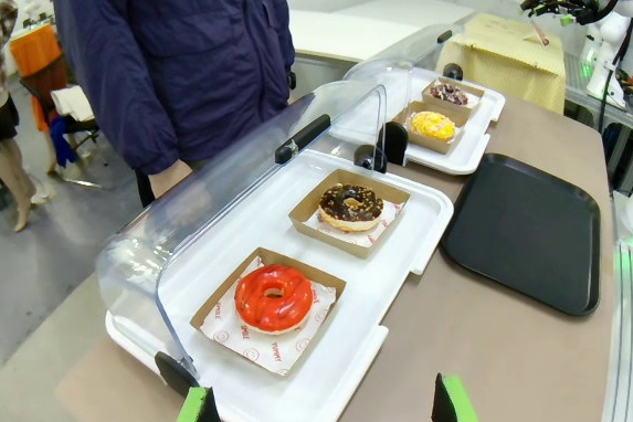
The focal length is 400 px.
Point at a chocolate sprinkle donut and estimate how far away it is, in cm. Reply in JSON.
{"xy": [345, 202], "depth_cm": 57.8}
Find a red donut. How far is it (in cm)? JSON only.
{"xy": [274, 296], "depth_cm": 46.7}
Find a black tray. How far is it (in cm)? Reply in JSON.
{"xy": [524, 225], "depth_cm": 58.3}
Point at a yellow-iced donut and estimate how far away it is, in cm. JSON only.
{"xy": [433, 125], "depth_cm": 72.6}
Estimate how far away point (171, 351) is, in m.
0.36
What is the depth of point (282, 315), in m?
0.44
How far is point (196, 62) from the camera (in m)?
0.60
